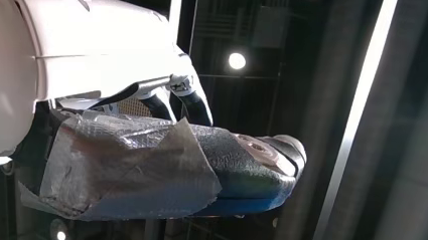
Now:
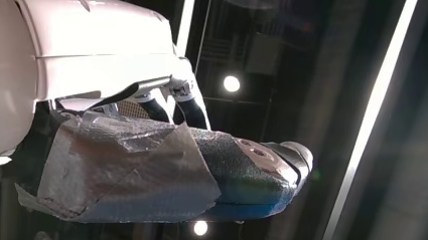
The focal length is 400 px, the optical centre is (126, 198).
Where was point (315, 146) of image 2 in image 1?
[326, 117]
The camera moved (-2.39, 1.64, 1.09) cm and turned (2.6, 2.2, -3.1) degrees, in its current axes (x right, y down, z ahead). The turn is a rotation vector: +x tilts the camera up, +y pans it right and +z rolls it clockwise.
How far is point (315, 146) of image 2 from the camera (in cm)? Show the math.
In image 1: (326, 117)
Lens distortion: small
Corrected for the turn = (326, 117) rotated by (-2.6, -2.2, 3.1) degrees = (309, 147)
Shift in x = 309 - 315 = -6 px, too small to triangulate
Depth ~ 235.1 cm
